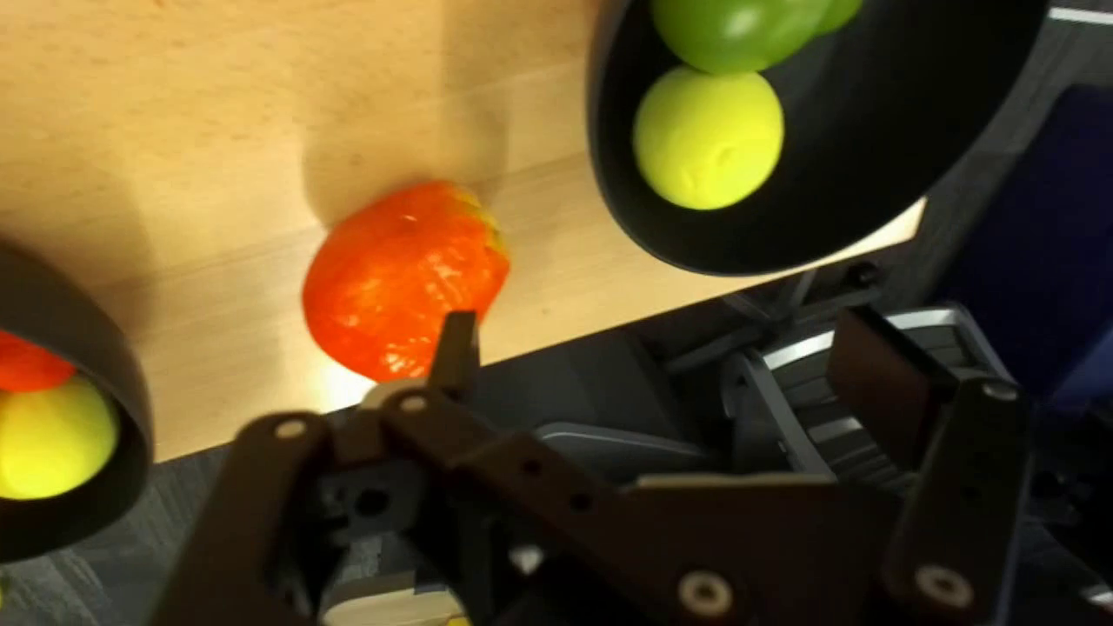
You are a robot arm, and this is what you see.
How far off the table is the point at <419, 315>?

Approximately 7.1 centimetres

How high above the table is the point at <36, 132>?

Approximately 0.0 centimetres

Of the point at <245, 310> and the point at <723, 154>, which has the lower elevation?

The point at <245, 310>

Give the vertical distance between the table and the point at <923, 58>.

Approximately 2.3 centimetres

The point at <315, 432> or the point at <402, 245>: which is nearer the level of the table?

The point at <402, 245>

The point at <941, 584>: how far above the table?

Approximately 23.7 centimetres

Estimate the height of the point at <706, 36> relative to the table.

Approximately 4.9 centimetres

